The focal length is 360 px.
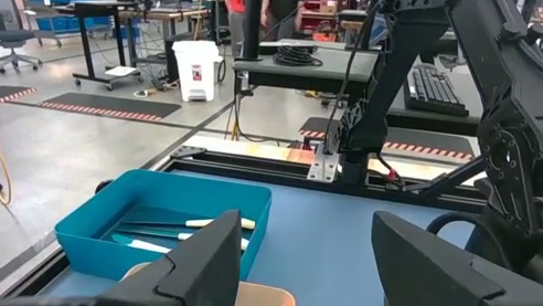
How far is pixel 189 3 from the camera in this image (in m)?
5.203

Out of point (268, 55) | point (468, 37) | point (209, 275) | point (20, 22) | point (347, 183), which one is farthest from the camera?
point (20, 22)

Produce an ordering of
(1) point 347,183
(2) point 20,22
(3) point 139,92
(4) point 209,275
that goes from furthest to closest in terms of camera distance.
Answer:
(2) point 20,22
(3) point 139,92
(1) point 347,183
(4) point 209,275

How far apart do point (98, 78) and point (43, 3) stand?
1.641 metres

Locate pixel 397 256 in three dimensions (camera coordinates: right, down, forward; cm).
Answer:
(3.1, 2.5, 8.6)

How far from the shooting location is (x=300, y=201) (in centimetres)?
64.6

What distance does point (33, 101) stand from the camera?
371.7 centimetres

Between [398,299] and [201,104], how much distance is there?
12.646 ft

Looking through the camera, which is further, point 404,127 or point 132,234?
point 404,127

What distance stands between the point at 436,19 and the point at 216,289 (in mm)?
437

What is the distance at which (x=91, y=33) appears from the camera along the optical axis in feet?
15.811

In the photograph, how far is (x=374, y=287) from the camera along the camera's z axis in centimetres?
46.1

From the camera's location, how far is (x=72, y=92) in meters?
4.025

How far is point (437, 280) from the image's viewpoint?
0.070 metres

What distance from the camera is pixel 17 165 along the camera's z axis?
8.195 ft

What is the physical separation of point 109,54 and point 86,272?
505.1 cm

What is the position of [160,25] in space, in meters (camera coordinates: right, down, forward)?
(-1.597, -1.826, 5.196)

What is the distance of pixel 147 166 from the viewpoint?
2.554 m

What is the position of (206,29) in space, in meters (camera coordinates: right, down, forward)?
(-0.956, -1.830, 5.349)

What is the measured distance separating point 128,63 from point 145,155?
2.541m

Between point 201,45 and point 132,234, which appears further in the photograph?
point 201,45

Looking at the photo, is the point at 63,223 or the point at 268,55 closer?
the point at 63,223

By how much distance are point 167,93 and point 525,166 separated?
416.6 cm
